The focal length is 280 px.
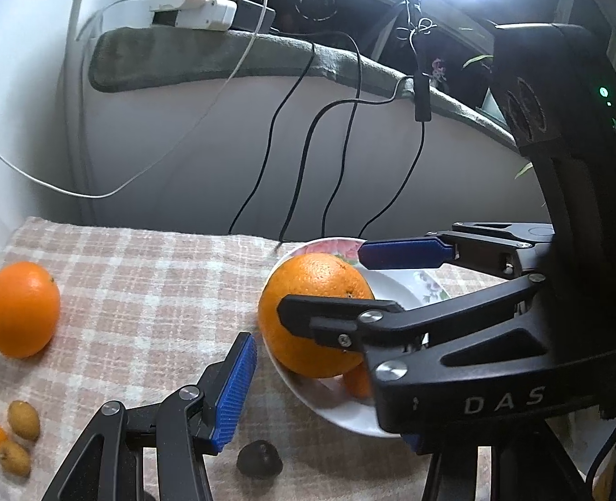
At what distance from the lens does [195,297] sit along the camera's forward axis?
0.207 meters

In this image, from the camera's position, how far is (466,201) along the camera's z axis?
1.523 ft

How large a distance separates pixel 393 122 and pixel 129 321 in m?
0.387

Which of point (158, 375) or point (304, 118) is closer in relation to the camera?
point (158, 375)

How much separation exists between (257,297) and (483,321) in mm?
185

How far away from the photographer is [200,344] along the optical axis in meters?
0.181

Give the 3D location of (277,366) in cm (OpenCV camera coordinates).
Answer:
(-1.8, 6.7, 15.2)

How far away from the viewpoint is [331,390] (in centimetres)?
16.1

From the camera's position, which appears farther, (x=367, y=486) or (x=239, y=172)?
(x=239, y=172)

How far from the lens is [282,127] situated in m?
0.340

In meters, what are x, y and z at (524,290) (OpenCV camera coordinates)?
(0.067, 0.012, 0.067)

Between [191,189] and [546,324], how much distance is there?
1.362ft

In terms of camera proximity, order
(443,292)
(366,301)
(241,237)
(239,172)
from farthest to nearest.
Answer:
(239,172) > (241,237) > (443,292) > (366,301)

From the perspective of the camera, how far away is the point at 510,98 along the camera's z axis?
0.078 m

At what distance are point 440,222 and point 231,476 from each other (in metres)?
0.510

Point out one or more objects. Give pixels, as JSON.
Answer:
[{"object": "white power strip", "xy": [191, 2]}]

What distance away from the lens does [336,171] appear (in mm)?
397

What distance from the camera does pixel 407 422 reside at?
5.3 centimetres
